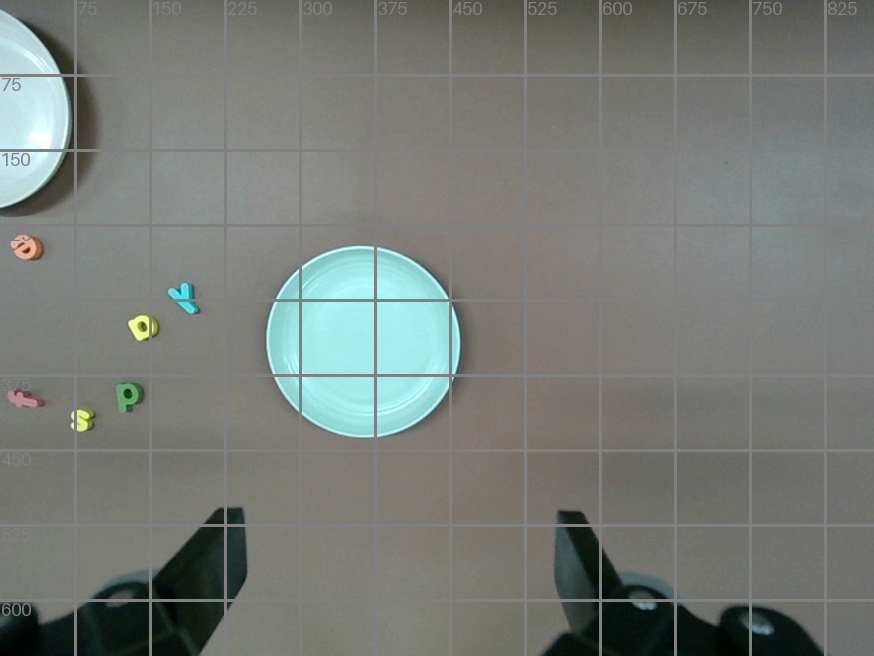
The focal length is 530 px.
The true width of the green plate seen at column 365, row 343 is 200 millimetres.
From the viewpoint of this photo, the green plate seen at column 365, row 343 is 565 millimetres away.
